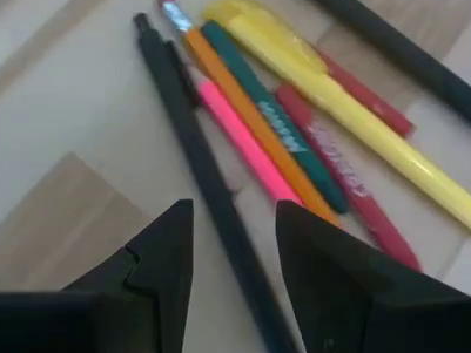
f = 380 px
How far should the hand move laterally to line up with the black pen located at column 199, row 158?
Approximately 11 mm to the left.
